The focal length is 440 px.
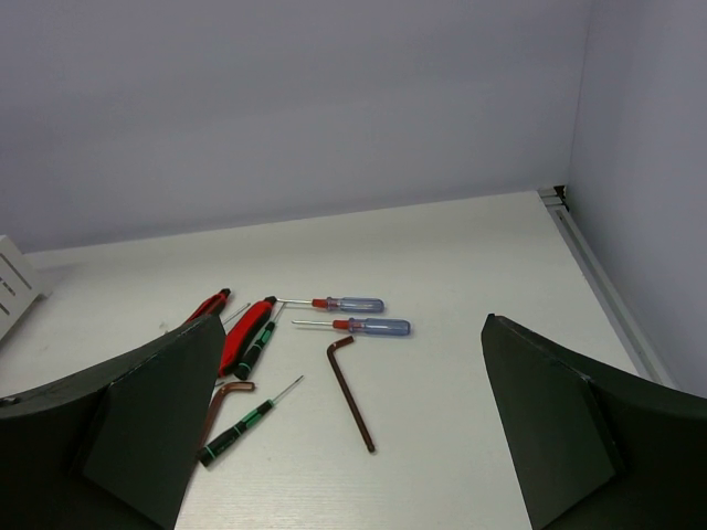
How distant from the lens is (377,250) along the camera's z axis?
710mm

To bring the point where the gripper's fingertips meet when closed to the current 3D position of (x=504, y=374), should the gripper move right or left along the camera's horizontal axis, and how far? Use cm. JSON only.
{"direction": "right", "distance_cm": 4.5}

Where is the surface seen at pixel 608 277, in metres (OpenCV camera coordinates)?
(0.356, 0.020, 0.595)

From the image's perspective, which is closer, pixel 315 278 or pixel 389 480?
pixel 389 480

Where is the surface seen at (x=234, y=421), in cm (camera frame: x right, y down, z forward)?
(-13.4, 18.4, 50.6)

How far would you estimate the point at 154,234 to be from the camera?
90.0 centimetres

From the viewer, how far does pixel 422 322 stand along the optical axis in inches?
22.41

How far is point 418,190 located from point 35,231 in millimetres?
801

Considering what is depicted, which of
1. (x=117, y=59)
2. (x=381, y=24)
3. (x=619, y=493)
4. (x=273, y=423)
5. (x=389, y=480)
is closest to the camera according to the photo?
(x=619, y=493)

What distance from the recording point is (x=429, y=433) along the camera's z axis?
45.0 centimetres

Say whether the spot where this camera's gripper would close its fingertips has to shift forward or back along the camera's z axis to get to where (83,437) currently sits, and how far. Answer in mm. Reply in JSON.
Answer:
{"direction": "back", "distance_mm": 74}

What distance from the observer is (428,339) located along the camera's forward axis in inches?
21.50

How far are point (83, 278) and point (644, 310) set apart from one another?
0.902m

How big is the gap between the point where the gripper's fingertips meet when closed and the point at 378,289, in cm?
48.8

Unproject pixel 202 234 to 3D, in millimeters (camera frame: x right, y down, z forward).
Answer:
(-288, -56, 851)

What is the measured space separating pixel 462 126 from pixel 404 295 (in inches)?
12.26

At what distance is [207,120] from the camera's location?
738mm

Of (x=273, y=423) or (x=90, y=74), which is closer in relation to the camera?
(x=273, y=423)

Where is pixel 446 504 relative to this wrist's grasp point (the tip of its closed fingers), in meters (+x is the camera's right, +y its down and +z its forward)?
(0.089, 0.199, 0.245)

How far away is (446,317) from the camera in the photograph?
57.0 centimetres

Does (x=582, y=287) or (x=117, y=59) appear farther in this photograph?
(x=117, y=59)

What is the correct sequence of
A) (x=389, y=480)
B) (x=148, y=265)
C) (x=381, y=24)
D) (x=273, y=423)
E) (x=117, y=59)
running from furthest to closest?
(x=148, y=265) > (x=117, y=59) > (x=381, y=24) > (x=273, y=423) > (x=389, y=480)

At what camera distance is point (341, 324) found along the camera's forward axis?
0.575 m

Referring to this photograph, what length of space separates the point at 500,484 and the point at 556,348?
0.357 m

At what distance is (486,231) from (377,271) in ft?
0.621

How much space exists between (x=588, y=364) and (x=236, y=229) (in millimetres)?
800

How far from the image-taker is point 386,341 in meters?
0.556
